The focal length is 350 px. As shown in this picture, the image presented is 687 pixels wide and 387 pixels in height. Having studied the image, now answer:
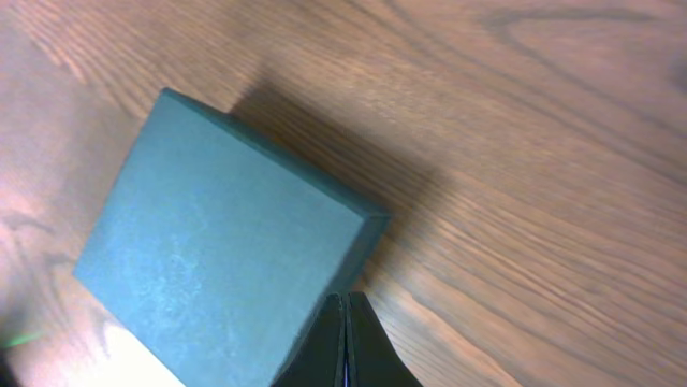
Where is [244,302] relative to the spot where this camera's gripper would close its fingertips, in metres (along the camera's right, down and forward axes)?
(-0.067, 0.042, 0.147)

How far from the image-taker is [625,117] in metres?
0.245

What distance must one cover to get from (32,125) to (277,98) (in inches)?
14.83

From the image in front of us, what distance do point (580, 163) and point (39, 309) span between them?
616 millimetres

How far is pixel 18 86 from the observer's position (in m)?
0.482

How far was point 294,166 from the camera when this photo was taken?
0.245 metres

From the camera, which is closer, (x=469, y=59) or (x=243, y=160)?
(x=243, y=160)

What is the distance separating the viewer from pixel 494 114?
0.900 feet

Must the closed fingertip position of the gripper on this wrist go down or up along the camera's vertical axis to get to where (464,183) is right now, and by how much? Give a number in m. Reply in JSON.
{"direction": "up", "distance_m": 0.042}

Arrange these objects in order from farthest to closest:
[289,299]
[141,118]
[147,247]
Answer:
[141,118], [147,247], [289,299]

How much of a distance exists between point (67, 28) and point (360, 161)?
0.446 m

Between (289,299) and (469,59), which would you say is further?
(469,59)

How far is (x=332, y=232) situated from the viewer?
22.5 cm

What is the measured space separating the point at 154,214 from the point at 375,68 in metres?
0.222

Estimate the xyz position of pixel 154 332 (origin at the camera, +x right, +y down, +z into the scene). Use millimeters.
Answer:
(-144, 109, 267)

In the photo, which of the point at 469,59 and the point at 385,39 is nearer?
the point at 469,59

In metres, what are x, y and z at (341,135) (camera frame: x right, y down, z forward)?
(0.001, -0.051, 0.316)

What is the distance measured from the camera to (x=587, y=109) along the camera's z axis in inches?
9.97

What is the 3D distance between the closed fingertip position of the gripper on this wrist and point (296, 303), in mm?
142

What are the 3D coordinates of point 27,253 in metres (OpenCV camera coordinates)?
(-0.413, 0.081, 0.455)

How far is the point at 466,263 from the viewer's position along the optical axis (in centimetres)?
27.5

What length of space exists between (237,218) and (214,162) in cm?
4.7

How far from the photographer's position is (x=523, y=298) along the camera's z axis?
26.0 centimetres

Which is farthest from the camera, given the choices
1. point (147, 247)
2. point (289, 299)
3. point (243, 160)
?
point (147, 247)

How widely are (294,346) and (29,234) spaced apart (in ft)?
1.464

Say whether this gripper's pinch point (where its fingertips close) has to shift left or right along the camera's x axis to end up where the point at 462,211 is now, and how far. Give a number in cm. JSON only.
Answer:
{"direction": "right", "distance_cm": 9.8}

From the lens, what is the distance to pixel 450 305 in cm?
27.7
